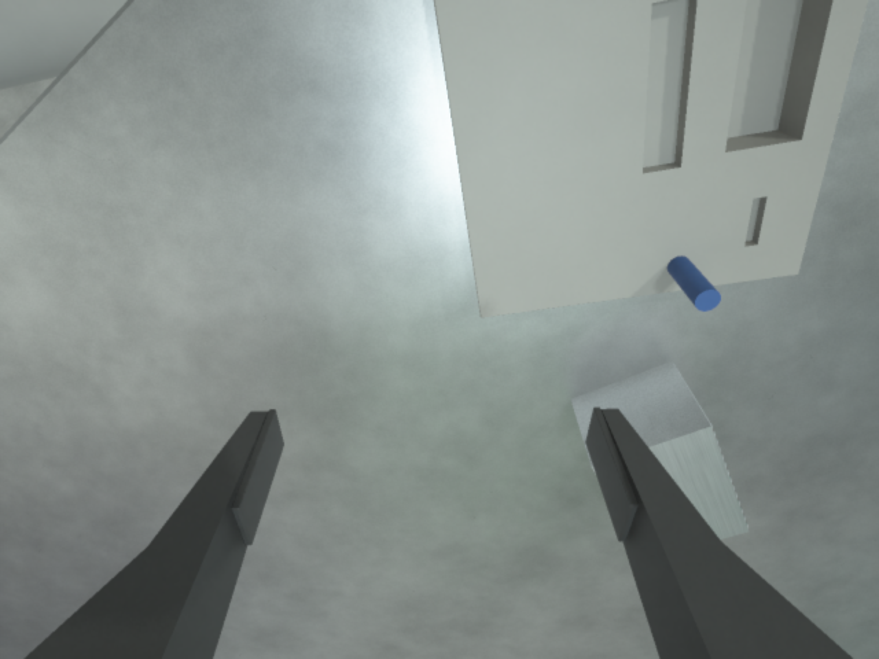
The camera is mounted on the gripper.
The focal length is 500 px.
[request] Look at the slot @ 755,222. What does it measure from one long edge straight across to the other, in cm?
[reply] 0.5 cm
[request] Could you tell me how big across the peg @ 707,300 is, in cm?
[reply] 1.0 cm
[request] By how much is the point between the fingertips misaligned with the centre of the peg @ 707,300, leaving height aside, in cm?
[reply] 10.4 cm
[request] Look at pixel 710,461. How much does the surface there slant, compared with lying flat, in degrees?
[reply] 0 deg
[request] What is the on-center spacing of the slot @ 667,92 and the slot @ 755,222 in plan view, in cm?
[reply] 6.8 cm
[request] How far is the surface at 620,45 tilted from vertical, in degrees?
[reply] 90 deg
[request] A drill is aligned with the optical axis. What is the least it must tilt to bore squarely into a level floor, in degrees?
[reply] 34 deg
